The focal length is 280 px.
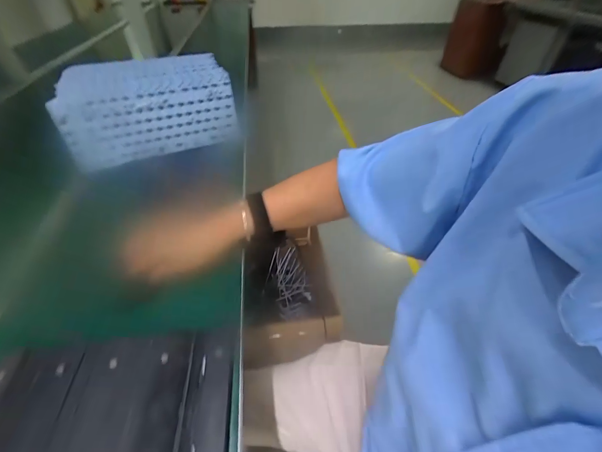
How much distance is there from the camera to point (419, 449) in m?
0.253

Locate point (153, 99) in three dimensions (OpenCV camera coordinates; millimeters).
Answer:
(-280, -239, 540)

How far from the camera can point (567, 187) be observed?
0.538 feet

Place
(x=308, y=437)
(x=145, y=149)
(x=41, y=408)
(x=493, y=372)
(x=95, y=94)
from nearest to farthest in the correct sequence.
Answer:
(x=493, y=372), (x=41, y=408), (x=308, y=437), (x=95, y=94), (x=145, y=149)

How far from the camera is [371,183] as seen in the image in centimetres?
32.6

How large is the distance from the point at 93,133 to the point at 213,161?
21.8 cm

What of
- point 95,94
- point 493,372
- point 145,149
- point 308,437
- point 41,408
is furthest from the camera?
point 145,149

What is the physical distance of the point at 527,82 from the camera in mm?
214

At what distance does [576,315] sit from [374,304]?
45.2 centimetres

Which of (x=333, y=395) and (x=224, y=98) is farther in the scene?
(x=224, y=98)

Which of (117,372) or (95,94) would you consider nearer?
(117,372)

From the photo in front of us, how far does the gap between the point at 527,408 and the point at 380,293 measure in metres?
0.394

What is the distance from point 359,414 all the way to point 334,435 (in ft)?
0.167

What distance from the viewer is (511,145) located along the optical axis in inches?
7.82

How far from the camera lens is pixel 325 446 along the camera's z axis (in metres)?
0.444

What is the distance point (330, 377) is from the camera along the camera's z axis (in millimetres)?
493

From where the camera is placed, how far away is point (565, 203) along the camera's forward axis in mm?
161

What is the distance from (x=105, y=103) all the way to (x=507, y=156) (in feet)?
1.989

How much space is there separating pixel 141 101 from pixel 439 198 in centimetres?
54.5

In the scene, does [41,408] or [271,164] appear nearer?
[41,408]

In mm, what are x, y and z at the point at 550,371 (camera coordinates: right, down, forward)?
(132, 77, 151)

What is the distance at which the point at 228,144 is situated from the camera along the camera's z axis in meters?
0.633

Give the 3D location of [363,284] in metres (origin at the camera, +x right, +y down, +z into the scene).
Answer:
(0.123, 0.116, 0.565)
